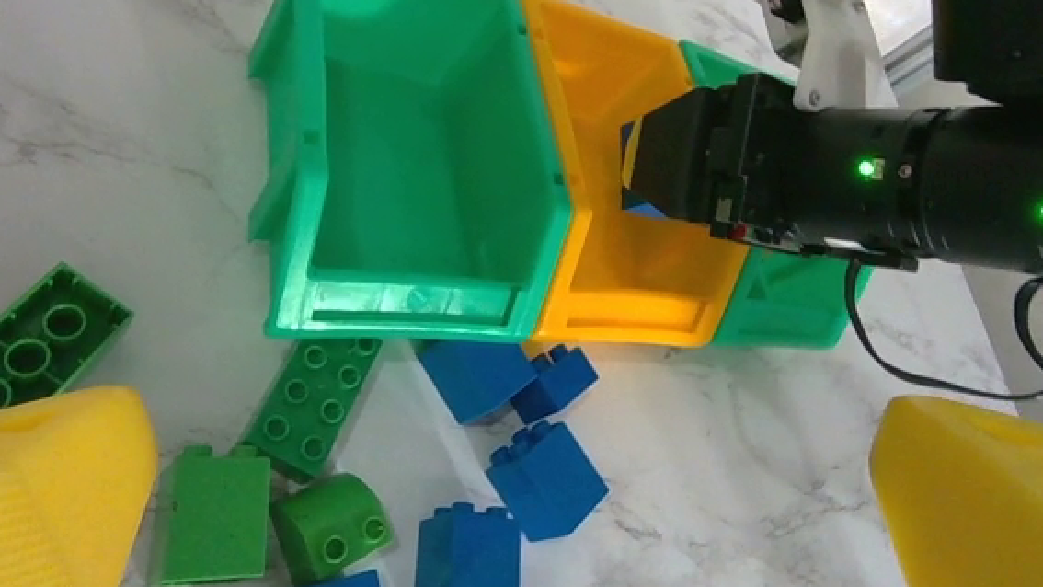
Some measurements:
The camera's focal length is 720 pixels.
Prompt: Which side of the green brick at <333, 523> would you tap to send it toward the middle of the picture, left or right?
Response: Left.

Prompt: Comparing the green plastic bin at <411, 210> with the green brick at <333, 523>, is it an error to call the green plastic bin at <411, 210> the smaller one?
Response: Yes.

